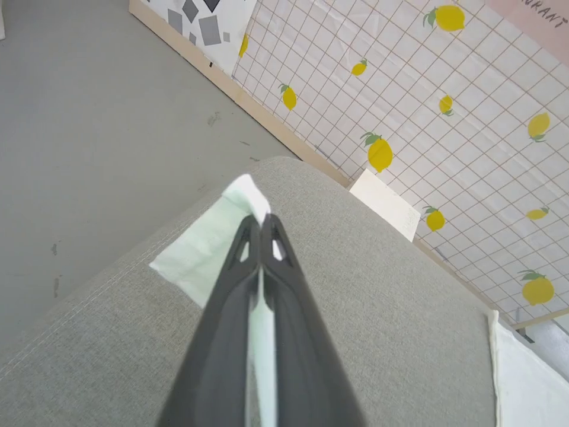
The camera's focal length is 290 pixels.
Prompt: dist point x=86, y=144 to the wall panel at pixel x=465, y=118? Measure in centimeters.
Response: 100.6 centimeters

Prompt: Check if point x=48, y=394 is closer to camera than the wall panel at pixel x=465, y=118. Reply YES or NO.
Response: YES

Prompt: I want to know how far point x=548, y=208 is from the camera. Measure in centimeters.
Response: 79.2 centimeters

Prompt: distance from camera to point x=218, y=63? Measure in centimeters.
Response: 104.1 centimeters

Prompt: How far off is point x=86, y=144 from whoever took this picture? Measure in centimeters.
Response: 74.6 centimeters

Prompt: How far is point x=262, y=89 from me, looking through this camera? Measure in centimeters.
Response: 101.4 centimeters

